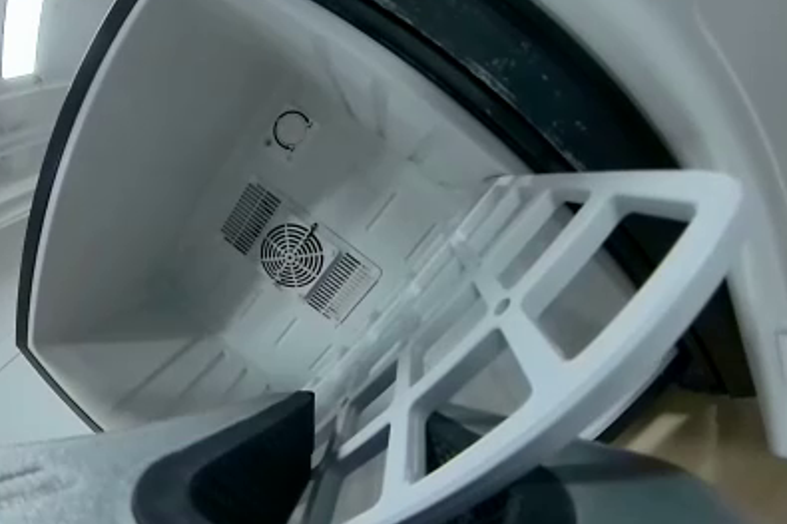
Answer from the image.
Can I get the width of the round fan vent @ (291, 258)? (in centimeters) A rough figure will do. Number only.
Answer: 8
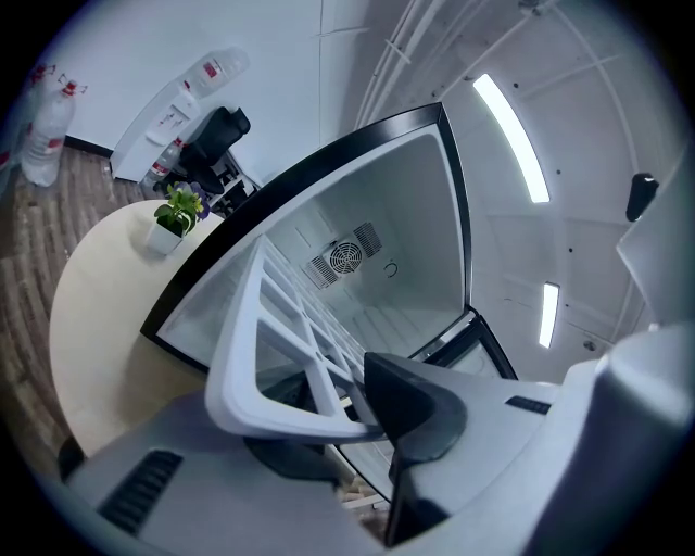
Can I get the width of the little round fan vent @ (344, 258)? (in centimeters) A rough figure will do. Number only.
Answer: 8
